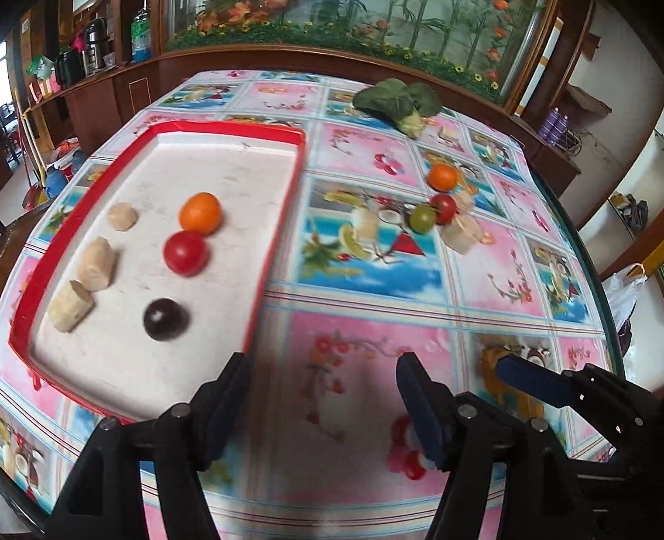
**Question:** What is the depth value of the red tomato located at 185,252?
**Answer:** Approximately 6.2 in

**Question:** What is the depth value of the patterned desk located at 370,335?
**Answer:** Approximately 7.0 in

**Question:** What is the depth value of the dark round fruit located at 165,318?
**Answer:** Approximately 5.1 in

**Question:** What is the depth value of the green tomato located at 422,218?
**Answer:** Approximately 9.1 in

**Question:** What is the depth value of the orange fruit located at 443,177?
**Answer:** Approximately 10.8 in

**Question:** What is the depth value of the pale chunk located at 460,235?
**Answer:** Approximately 9.0 in

